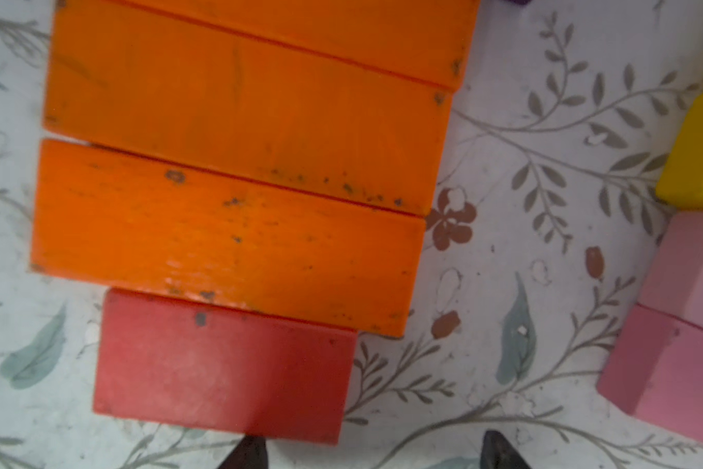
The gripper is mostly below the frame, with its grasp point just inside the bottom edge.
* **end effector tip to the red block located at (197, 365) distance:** 52 millimetres
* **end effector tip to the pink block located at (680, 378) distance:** 87 millimetres
